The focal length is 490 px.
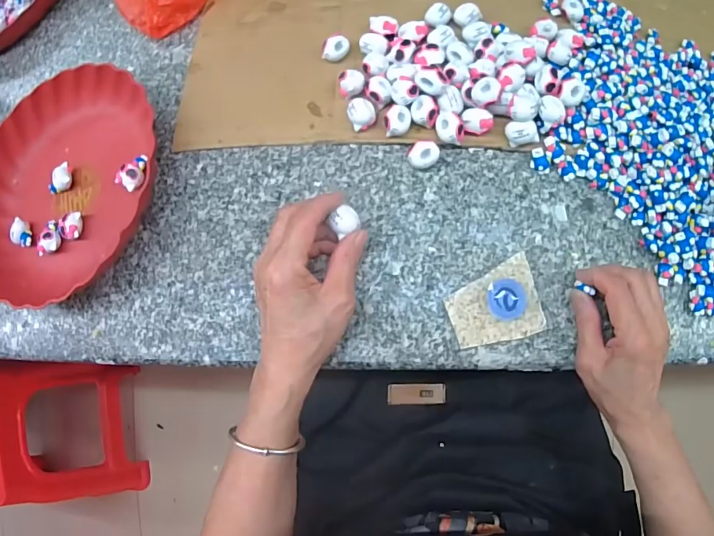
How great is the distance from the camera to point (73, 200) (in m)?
0.43

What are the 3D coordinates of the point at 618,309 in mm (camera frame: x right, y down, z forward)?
(184, 25, 304)

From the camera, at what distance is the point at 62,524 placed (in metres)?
1.09

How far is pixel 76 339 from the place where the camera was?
40.3 centimetres

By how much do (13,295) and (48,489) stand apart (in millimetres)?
669

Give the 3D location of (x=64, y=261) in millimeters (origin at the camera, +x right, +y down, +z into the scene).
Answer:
(-286, -14, 414)

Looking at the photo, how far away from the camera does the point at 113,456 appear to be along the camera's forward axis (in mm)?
980

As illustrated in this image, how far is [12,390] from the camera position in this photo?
0.73 meters

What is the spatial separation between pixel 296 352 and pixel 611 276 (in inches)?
9.16

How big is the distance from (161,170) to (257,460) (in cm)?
27.5

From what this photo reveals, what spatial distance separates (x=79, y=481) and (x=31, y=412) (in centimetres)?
34.5

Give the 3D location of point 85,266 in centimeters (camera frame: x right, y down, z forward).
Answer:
(-26.3, -0.8, 41.9)

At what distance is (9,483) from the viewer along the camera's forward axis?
0.67 metres

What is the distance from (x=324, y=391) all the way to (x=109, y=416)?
2.557 ft

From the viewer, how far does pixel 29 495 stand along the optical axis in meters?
0.72

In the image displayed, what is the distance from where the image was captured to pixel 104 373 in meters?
1.01

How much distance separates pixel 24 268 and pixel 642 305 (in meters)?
0.54

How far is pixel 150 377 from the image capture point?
1.15 metres
